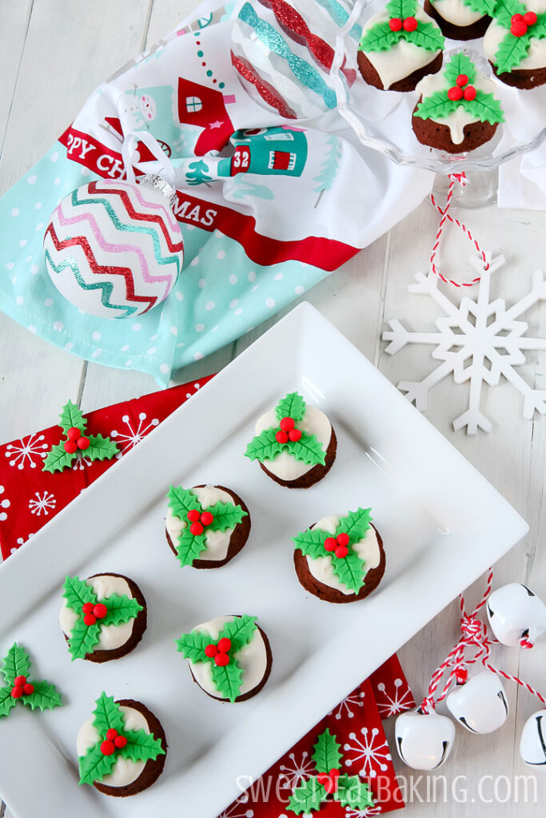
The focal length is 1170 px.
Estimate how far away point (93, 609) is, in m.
0.610
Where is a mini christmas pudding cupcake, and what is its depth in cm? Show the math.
Position in the image: (121, 748)
Edges: (117, 796), (124, 699)
Apparent size = sqrt((124 - 117)^2 + (796 - 699)^2) = 97 px
Actual size ≈ 5.0 cm
Depth = focal length * actual size / apparent size = 1170 * 5.0 / 97 = 60.3 cm
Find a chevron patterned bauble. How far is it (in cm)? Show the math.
Position in the image: (113, 248)
Edges: (65, 197), (163, 300)
Apparent size = sqrt((163 - 65)^2 + (300 - 197)^2) = 142 px
Actual size ≈ 7.5 cm
Depth = focal length * actual size / apparent size = 1170 * 7.5 / 142 = 61.8 cm
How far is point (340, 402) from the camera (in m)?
0.648
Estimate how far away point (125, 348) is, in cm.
67.8
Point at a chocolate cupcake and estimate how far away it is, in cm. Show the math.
Position in the image: (456, 108)
Edges: (441, 149), (472, 63)
Apparent size = sqrt((472 - 441)^2 + (149 - 63)^2) = 91 px
Actual size ≈ 4.7 cm
Depth = focal length * actual size / apparent size = 1170 * 4.7 / 91 = 60.4 cm
